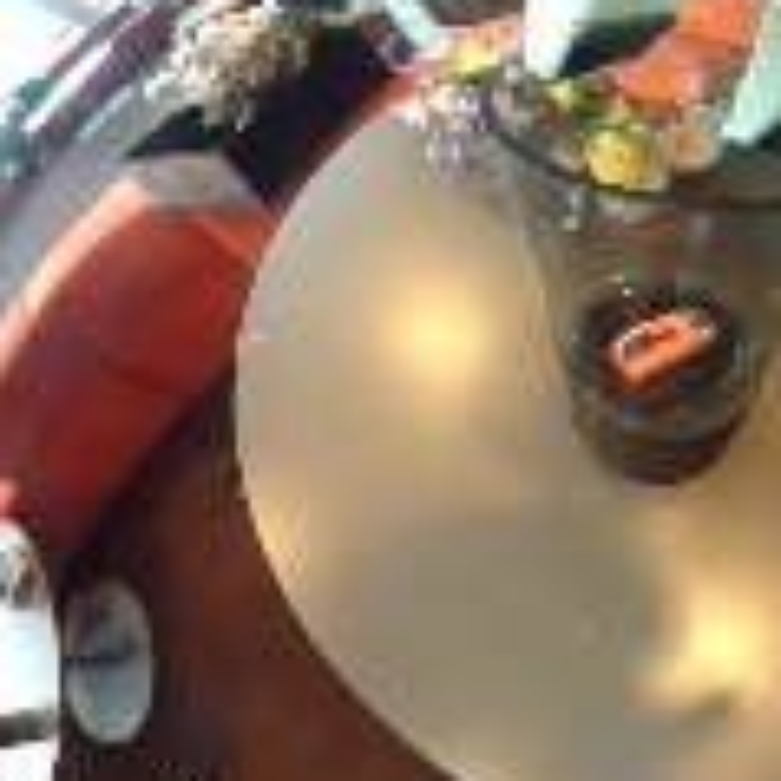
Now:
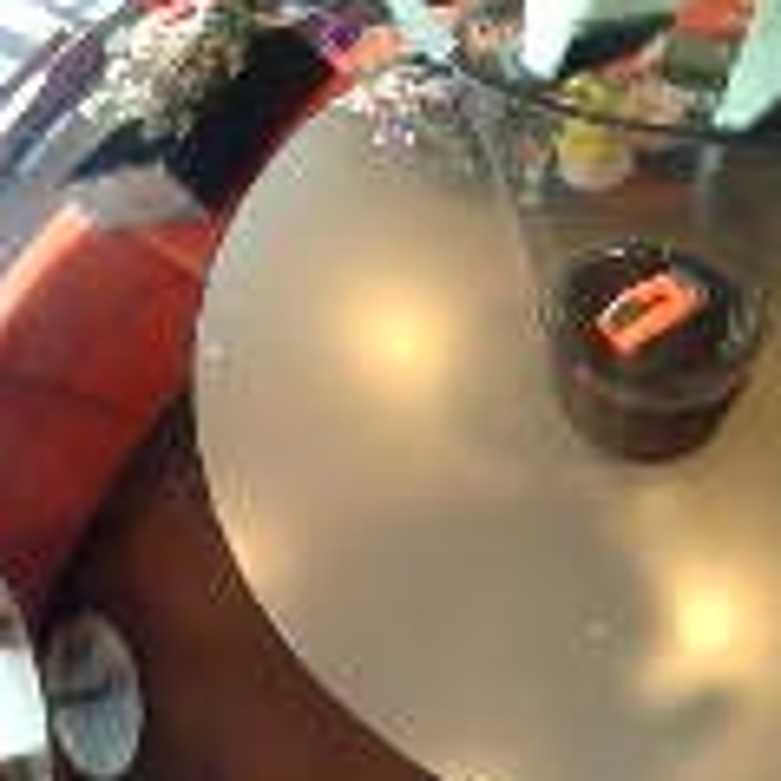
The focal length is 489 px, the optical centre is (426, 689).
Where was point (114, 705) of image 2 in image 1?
[128, 672]
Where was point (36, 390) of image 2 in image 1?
[78, 359]
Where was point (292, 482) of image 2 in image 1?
[322, 473]
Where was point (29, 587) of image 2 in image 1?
[55, 549]
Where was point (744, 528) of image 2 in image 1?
[743, 552]
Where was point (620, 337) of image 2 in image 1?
[629, 367]
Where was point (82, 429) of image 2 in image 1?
[120, 400]
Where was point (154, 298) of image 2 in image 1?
[202, 281]
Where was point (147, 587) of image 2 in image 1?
[171, 560]
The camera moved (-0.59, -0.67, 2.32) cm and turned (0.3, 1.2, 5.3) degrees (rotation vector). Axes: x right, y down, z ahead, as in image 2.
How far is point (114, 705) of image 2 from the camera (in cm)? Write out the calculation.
Match in image 1: (128, 672)
Lens distortion: too large to triangulate
Depth by eye ≈ 151.8 cm
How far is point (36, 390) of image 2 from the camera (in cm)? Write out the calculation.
Match in image 1: (78, 359)
Lens distortion: too large to triangulate
Depth by eye ≈ 90.2 cm
